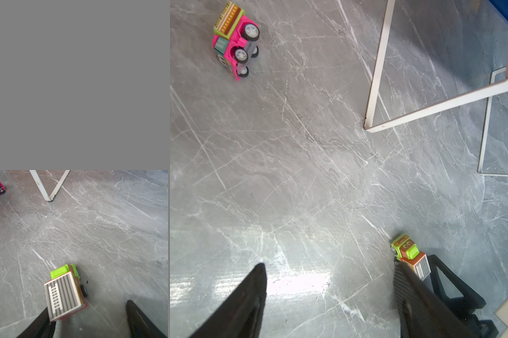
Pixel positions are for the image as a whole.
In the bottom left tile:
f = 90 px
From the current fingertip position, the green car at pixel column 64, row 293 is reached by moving 2.1 cm to the left, 2.3 cm up and 0.7 cm back.
